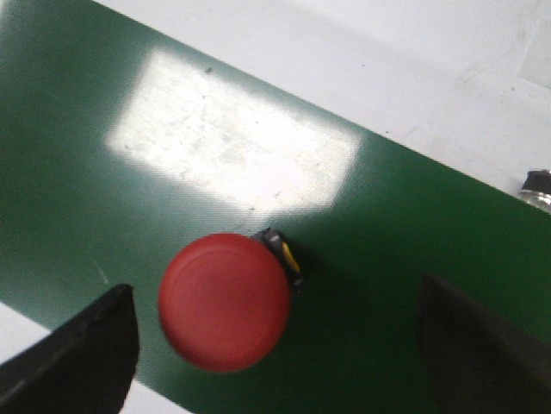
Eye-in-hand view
**Question:** What's the hand-relative offset to the red button? No need to be exact.
**Answer:** 14 mm left, 10 mm up and 5 mm back.

